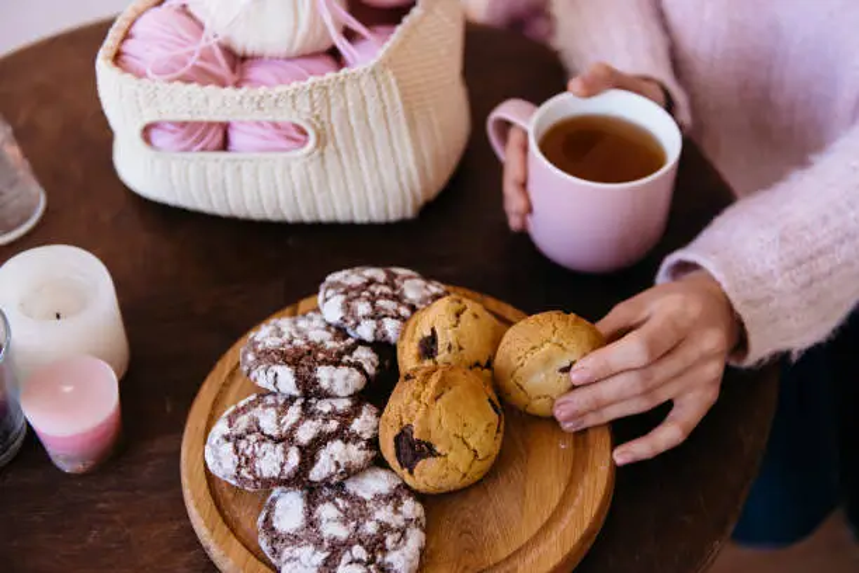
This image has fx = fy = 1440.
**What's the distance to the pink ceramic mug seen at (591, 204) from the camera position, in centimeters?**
75.7cm.

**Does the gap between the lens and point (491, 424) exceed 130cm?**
Nope.

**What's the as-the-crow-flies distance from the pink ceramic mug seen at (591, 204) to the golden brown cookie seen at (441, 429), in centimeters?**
15.9cm.

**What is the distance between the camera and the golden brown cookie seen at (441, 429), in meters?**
0.673m.

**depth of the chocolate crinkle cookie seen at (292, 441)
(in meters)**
0.680m.

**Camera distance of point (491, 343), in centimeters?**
72.6cm.

